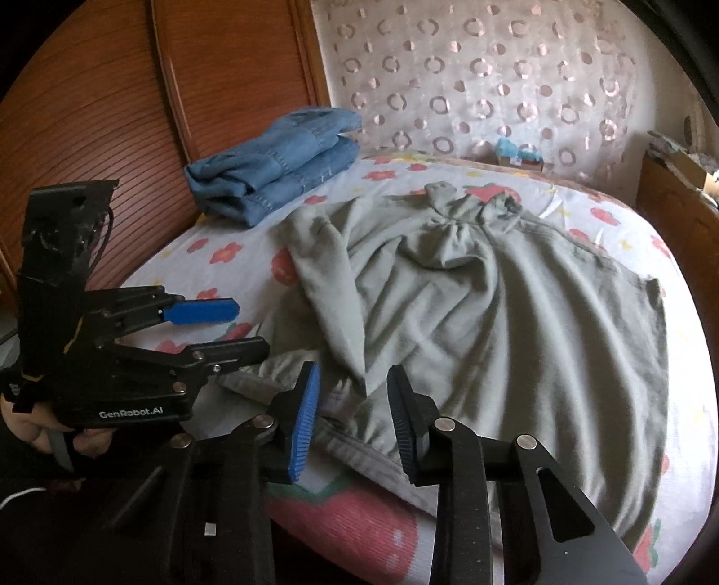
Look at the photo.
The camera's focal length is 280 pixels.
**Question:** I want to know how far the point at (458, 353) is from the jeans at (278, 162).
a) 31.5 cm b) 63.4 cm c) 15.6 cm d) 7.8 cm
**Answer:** a

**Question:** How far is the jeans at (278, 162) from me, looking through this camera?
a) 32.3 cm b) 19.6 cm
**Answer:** a

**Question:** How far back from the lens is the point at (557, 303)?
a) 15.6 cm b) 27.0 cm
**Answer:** a

